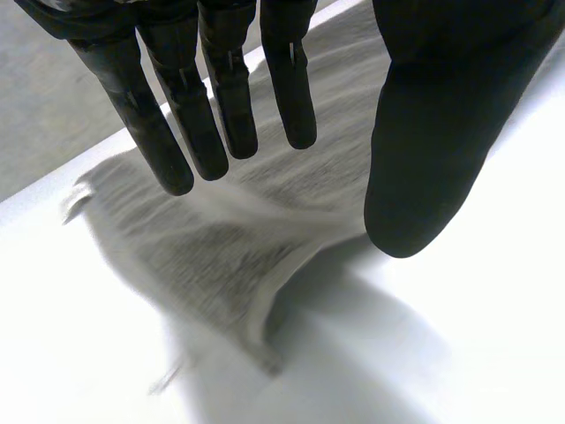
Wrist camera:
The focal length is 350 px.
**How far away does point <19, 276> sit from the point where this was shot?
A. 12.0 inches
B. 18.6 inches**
A

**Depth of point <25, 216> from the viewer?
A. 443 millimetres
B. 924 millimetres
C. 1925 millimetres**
A

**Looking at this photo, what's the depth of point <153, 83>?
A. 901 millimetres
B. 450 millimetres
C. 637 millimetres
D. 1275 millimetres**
C

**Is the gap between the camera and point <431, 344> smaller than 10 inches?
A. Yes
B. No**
A

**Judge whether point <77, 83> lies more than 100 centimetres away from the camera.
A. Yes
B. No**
B

